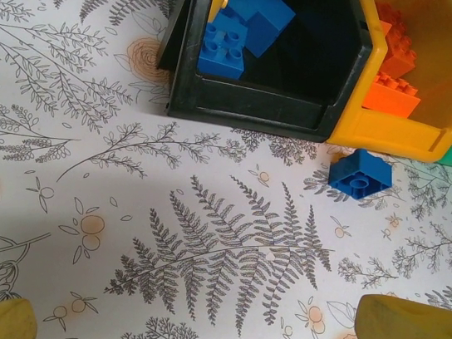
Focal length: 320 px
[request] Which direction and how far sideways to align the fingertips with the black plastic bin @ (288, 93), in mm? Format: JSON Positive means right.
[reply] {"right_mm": 62}
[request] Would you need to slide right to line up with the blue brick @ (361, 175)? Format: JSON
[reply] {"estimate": true}
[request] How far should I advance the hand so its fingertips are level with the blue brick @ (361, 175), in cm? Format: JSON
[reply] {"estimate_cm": 16.0}
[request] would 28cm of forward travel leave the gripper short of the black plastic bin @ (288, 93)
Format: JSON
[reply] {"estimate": false}
